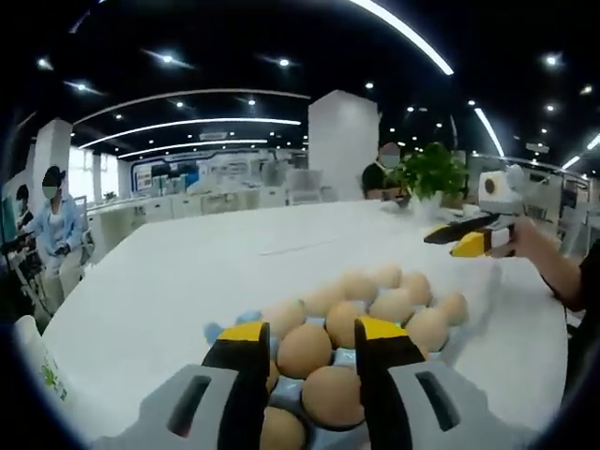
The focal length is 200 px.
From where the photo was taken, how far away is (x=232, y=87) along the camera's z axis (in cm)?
290.1

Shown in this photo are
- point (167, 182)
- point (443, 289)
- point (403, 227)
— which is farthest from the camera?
point (167, 182)

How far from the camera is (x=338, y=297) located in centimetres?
18.2

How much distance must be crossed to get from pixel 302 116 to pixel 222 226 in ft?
15.27

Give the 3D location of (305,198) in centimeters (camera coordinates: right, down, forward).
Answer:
(-3.8, -45.8, 295.8)

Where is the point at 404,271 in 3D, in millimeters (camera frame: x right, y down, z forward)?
(142, 62, 263)

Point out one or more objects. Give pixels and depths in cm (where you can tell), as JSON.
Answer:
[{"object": "blue egg tray", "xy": [218, 330]}, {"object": "paper cup", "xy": [33, 361]}, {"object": "wide white table", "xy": [187, 272], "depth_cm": 32.9}, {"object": "potted plant", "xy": [427, 173], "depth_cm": 66.9}]

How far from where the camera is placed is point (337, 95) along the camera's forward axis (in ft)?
9.77

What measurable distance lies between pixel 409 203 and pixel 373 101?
11.504ft

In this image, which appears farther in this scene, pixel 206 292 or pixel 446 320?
pixel 206 292

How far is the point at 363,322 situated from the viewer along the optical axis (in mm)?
103

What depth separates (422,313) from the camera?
144 mm

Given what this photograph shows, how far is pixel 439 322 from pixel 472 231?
18.3 centimetres

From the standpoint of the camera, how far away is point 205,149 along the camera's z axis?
4718 millimetres

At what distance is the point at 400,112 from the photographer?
356.1 cm

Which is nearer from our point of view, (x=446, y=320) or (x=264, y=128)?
(x=446, y=320)

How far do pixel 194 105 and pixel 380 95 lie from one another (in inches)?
155.61

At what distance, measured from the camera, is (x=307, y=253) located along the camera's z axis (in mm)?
427
